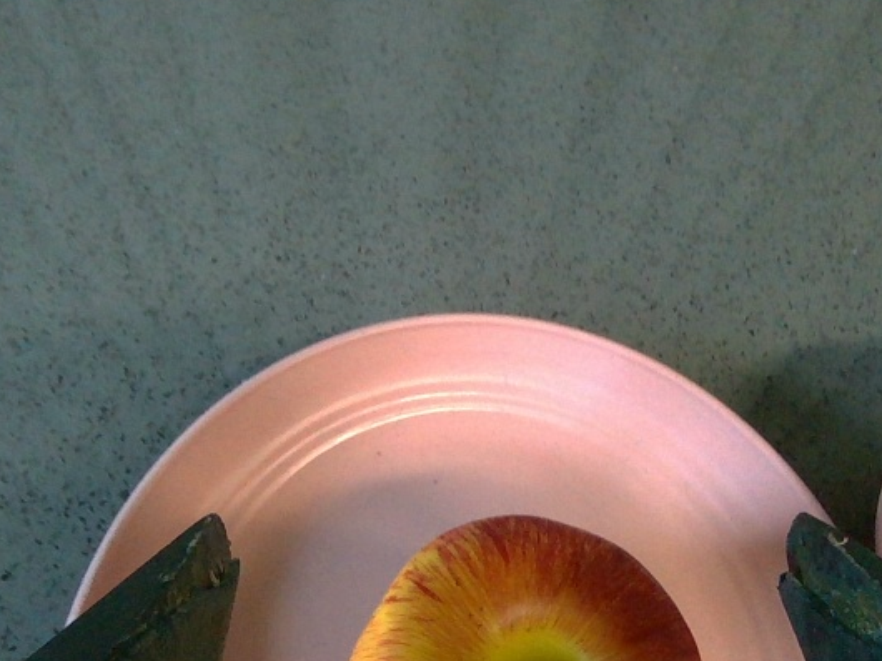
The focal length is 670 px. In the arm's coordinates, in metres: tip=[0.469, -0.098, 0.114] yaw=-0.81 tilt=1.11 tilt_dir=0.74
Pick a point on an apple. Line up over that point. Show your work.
Apple: at (530, 656)
Spot straight below the gripper: (474, 579)
Offset right in the picture ≈ 0.010 m
Offset up in the picture ≈ -0.014 m
Picture right, in the arm's axes = (cos(yaw), sin(yaw)) = (cos(-0.81), sin(-0.81)) = (0.689, -0.724)
Picture up, in the arm's axes = (-sin(yaw), cos(yaw)) = (0.724, 0.689)
Move = offset right * picture right + offset up * picture up = 0.010 * (0.689, -0.724) + (-0.014) * (0.724, 0.689) = (-0.003, -0.017) m
Target = tip + move = (0.469, -0.098) + (-0.003, -0.017) = (0.466, -0.115) m
Distance to move = sqrt((-0.003)^2 + (-0.017)^2) = 0.017 m
Already lined up (within 0.02 m)? 0.017 < 0.02, so yes
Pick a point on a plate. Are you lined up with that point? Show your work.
Plate: at (405, 427)
Spot straight below the gripper: (474, 579)
Offset right in the picture ≈ -0.014 m
Offset up in the picture ≈ 0.064 m
Picture right, in the arm's axes = (cos(yaw), sin(yaw)) = (cos(-0.81), sin(-0.81)) = (0.689, -0.724)
Picture up, in the arm's axes = (-sin(yaw), cos(yaw)) = (0.724, 0.689)
Move = offset right * picture right + offset up * picture up = -0.014 * (0.689, -0.724) + 0.064 * (0.724, 0.689) = (0.037, 0.054) m
Target = tip + move = (0.469, -0.098) + (0.037, 0.054) = (0.506, -0.044) m
Distance to move = sqrt(0.037^2 + 0.054^2) = 0.065 m
Lined up (within 0.02 m)? 0.065 >= 0.02, so no
